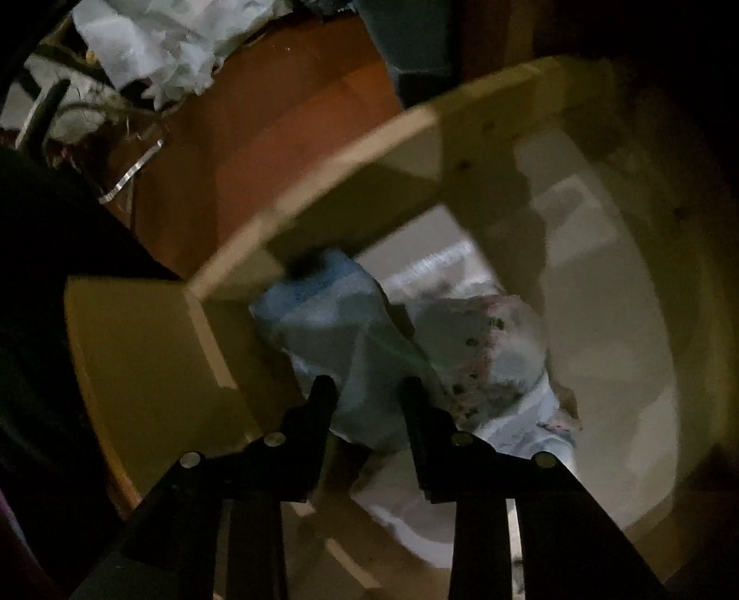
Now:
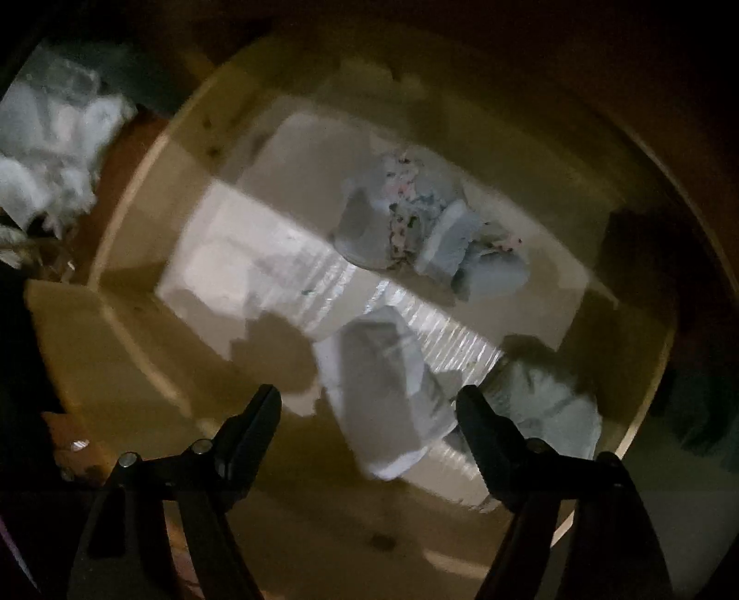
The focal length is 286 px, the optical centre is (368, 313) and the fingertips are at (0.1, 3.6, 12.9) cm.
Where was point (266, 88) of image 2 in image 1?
[556, 116]
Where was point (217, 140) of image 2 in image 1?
[479, 154]
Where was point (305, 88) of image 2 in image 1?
[592, 146]
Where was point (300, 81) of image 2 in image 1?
[590, 131]
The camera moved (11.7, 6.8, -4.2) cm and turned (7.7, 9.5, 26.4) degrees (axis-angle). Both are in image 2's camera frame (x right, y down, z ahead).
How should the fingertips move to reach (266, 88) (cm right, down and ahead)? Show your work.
Same point in image 1: (556, 116)
Lens distortion: too large to triangulate
Depth by eye ≈ 16.1 cm
Right of the camera ≈ -8.0 cm
Down from the camera ≈ -17.7 cm
From the fingertips = (right, down, depth) - fingertips = (-8.0, -17.7, 16.1) - (0.1, 3.6, 12.9) = (-8.1, -21.3, 3.2) cm
Between the fingers? no
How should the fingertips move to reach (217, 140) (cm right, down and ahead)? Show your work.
Same point in image 1: (479, 154)
Lens distortion: too large to triangulate
Depth by eye ≈ 16.2 cm
Right of the camera ≈ -11.3 cm
Down from the camera ≈ -13.0 cm
From the fingertips = (right, down, depth) - fingertips = (-11.3, -13.0, 16.2) - (0.1, 3.6, 12.9) = (-11.4, -16.6, 3.3) cm
Between the fingers? no
